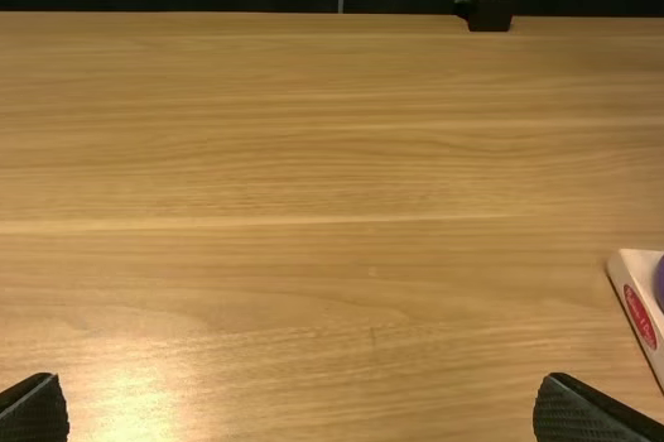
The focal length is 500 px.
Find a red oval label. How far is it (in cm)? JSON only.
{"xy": [643, 323], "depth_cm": 24.4}
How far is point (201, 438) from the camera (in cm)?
20.9
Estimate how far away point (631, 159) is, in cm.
37.3
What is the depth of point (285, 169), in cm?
34.8
